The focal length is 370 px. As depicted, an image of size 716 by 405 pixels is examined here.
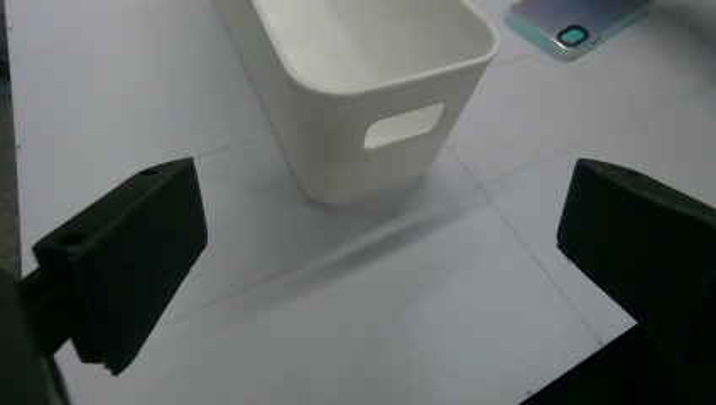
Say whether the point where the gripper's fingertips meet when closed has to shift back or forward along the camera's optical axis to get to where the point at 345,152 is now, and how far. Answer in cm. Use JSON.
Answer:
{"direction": "forward", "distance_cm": 6.0}

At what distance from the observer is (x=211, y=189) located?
217 mm

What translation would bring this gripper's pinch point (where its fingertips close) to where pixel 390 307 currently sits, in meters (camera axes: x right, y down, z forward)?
(0.012, 0.059, 0.083)

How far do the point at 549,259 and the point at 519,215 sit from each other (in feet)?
0.102

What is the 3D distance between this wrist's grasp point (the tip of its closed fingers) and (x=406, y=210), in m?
0.117

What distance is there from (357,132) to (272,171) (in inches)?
3.47

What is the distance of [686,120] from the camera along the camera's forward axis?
0.284 metres

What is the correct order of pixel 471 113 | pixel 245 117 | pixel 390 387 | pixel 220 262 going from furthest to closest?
pixel 471 113 > pixel 245 117 > pixel 220 262 > pixel 390 387

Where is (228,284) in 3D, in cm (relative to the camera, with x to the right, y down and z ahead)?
(-6.7, 4.2, 18.9)

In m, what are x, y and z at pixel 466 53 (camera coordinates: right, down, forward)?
(0.053, -0.074, 0.180)

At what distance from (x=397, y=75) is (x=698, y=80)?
271 mm

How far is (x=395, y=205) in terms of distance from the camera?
0.223 metres

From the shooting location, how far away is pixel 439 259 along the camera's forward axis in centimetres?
20.7

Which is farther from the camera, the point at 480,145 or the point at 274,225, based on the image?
the point at 480,145

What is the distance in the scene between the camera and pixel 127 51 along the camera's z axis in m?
0.270

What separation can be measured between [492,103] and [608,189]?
0.215m

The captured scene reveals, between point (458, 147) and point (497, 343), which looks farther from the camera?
point (458, 147)

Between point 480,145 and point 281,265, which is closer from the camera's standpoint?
point 281,265

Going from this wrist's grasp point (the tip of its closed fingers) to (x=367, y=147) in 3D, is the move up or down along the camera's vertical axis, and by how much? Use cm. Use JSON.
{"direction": "up", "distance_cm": 2.1}

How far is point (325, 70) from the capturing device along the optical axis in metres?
0.275

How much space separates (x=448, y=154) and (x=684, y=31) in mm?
302

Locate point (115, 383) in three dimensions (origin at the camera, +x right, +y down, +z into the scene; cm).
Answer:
(-10.8, 8.1, 16.2)

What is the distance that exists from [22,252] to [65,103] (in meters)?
0.105

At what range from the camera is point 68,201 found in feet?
0.668

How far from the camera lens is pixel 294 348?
17.6 centimetres

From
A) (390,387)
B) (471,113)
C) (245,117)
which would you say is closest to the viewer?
(390,387)

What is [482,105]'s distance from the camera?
27.4 centimetres
